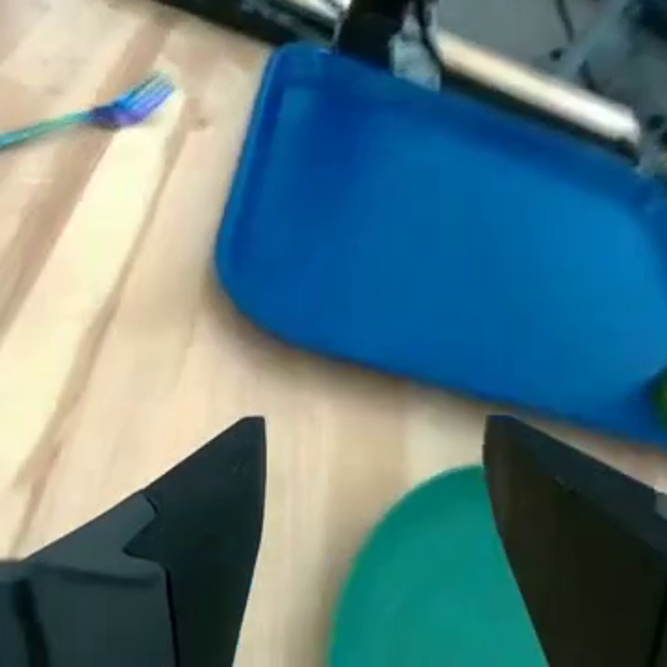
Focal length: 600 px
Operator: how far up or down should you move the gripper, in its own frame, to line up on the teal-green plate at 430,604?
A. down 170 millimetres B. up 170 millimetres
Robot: A
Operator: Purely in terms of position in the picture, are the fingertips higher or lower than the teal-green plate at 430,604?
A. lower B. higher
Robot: B
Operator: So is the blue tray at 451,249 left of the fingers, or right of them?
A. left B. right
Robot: B
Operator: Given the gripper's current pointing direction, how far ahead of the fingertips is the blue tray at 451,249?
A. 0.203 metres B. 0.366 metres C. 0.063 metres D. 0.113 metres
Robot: B
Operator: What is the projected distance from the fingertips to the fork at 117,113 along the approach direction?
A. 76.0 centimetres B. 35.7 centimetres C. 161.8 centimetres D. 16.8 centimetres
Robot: B
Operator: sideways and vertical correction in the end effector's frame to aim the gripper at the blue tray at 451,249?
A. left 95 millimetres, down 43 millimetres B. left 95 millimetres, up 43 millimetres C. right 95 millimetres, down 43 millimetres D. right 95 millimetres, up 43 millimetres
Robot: C
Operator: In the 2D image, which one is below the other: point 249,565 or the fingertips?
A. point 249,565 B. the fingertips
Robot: A
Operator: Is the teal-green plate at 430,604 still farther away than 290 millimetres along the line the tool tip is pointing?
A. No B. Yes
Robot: A
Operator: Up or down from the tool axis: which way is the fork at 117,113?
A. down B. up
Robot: B
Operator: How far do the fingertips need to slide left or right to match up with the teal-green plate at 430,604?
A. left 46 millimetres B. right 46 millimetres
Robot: B
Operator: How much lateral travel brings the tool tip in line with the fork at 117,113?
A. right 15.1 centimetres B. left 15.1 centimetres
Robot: B
